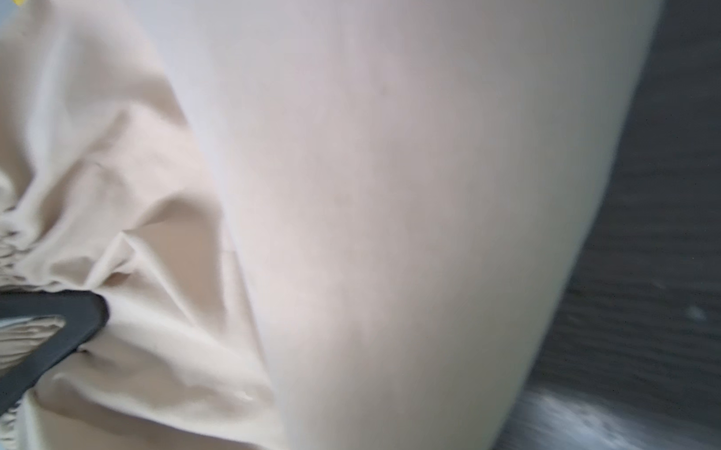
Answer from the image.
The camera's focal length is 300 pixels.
Which lies at a shorter distance from the camera: the spot at pixel (642, 58) or the spot at pixel (186, 376)? Return JSON. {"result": "spot at pixel (642, 58)"}
From where the camera sits, does the spot at pixel (114, 365) lie nearer than the spot at pixel (704, 322)? Return JSON. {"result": false}
Tell me the distance from the viewpoint to the spot at pixel (645, 118). Report lengths in centimetres. Return JSON. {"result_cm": 8.4}
